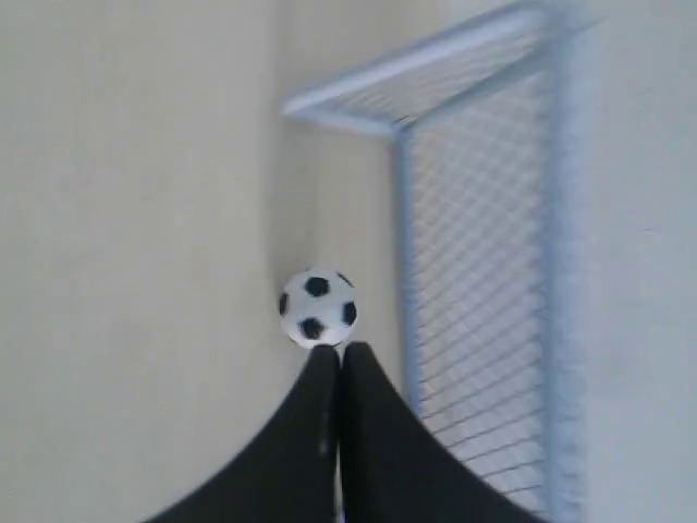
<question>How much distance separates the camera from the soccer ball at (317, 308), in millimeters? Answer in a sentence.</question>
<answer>The z-distance from the camera to the soccer ball at (317, 308) is 203 millimeters.</answer>
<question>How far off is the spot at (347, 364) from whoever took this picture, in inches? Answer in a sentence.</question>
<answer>In this image, the depth of the spot at (347, 364) is roughly 4 inches.</answer>
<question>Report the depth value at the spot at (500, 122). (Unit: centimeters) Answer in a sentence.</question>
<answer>The z-distance from the camera to the spot at (500, 122) is 28 centimeters.</answer>
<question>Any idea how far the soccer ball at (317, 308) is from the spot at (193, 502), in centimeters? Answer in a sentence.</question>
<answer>The soccer ball at (317, 308) and the spot at (193, 502) sit about 14 centimeters from each other.</answer>
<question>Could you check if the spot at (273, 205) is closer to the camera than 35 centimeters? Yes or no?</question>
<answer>Yes.</answer>
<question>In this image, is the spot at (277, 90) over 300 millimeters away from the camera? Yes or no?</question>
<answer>No.</answer>
